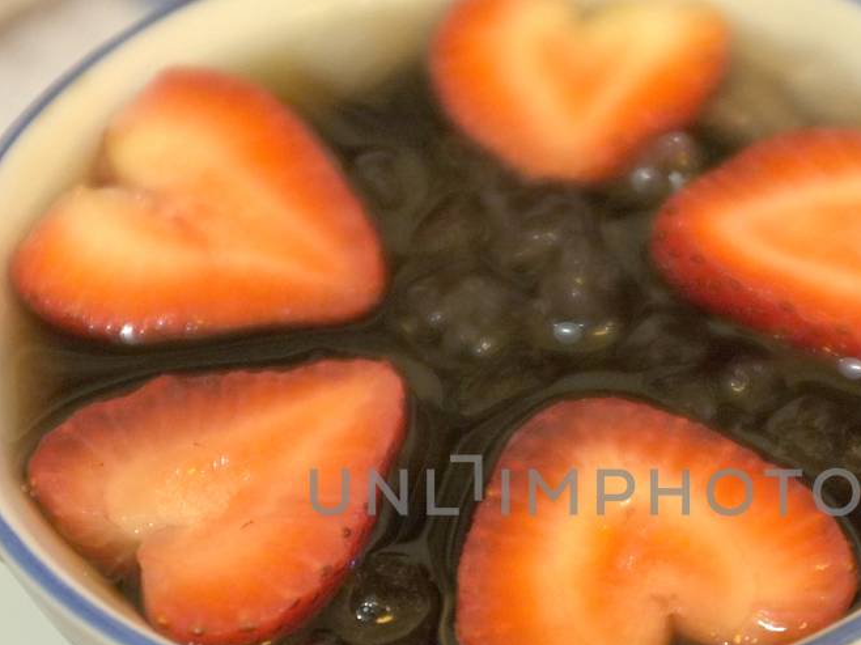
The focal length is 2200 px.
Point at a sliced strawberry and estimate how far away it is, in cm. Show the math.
Location: (636, 554)
Endpoints: (459, 575), (842, 533)
Span in pixels = √((842 − 459)² + (575 − 533)²) = 385 px
Physical span ≈ 4.0 cm
Depth = focal length × physical span ÷ span in pixels = 2200 × 4.0 ÷ 385 = 22.9 cm
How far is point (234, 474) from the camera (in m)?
0.233
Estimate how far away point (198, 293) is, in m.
0.249
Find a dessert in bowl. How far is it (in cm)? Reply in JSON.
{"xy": [507, 380], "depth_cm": 24.6}
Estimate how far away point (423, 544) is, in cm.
23.3
